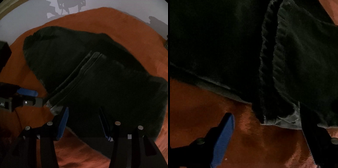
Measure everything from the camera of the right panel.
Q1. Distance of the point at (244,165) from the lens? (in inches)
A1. ~6.1 in

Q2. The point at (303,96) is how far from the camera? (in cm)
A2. ~21.0 cm

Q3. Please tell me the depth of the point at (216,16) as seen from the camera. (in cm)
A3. ~15.5 cm

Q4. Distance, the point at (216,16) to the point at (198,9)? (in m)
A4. ~0.028 m

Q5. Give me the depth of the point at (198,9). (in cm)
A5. ~14.2 cm

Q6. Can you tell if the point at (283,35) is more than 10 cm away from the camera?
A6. yes

